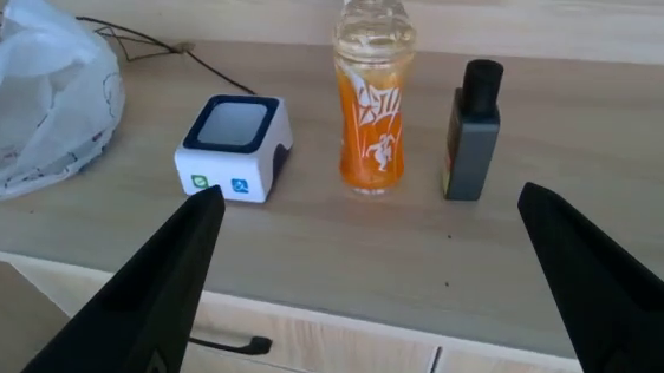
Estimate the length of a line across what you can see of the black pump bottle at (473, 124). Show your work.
True size: about 14.0 cm
Edges: (468, 200), (479, 59)
Size in the image = sqrt((479 - 468)^2 + (200 - 59)^2) = 141 px
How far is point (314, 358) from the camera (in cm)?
42.7
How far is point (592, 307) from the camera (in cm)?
8.7
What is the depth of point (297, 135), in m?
0.50
